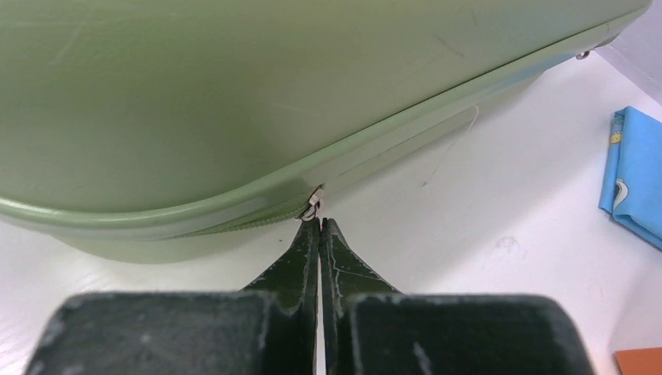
[request] What's the z-distance of point (342, 205) from the camera?
a) 27.0 cm
b) 68.0 cm
c) 17.0 cm
d) 42.8 cm
[reply] a) 27.0 cm
[request] Which is farther out, point (488, 208) or point (464, 335)?
a) point (464, 335)
b) point (488, 208)
[reply] b) point (488, 208)
[request] How far into the scene is point (654, 315), counting from the camera?
a) 51.3 cm
b) 28.3 cm
[reply] b) 28.3 cm
[request] From where this photo was taken, how far away is point (635, 164)?
a) 18.9 cm
b) 32.8 cm
[reply] b) 32.8 cm
